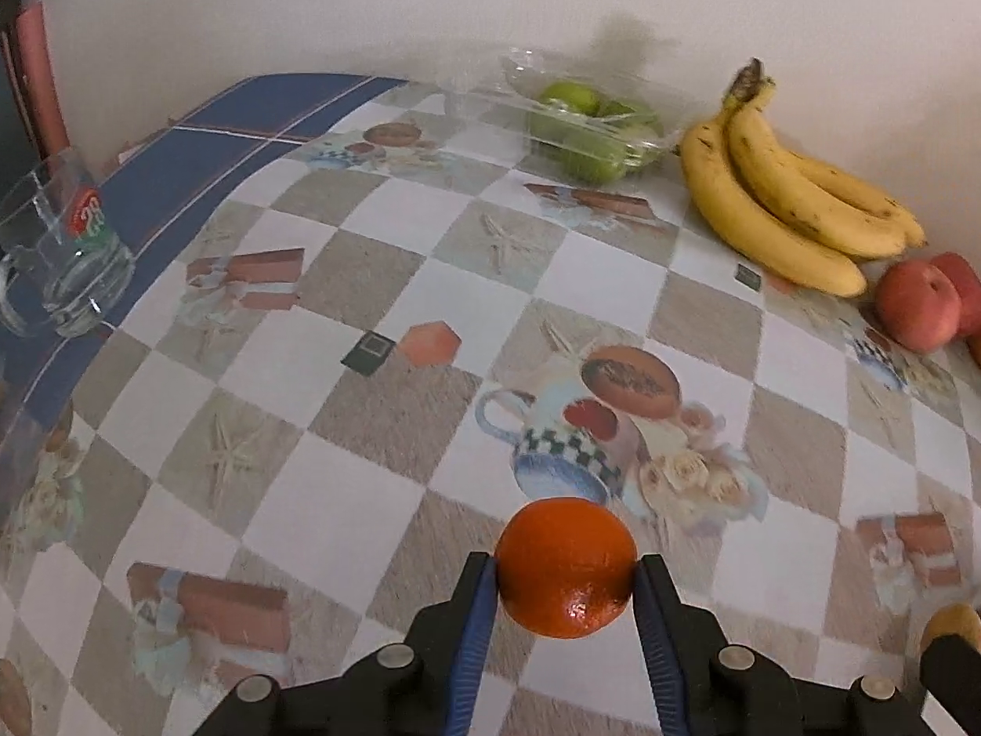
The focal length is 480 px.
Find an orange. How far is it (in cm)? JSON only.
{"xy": [566, 557], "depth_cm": 11.5}
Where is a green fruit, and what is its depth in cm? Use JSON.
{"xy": [574, 97], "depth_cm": 33.9}
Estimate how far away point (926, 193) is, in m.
0.311
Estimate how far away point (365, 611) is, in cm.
17.5
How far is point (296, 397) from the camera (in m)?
0.213
